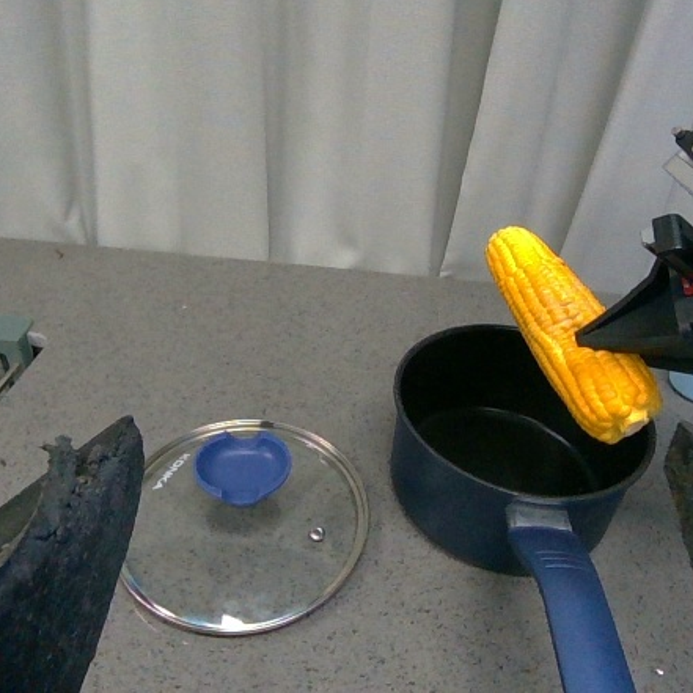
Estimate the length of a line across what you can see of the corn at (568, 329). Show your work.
Physical size ~ 4.7 cm
Opposite edges: (533, 353), (603, 306)
Size in pixels = sqrt((603 - 533)**2 + (353 - 306)**2) = 84 px
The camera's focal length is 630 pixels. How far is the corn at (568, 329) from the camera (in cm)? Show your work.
Distance from the camera = focal length * physical size / size in pixels = 630 * 4.7 / 84 = 35.2 cm
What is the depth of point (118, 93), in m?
0.638
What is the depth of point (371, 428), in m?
0.509
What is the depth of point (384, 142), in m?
0.636
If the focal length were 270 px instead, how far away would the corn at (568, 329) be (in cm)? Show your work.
Distance from the camera = focal length * physical size / size in pixels = 270 * 4.7 / 84 = 15.1 cm
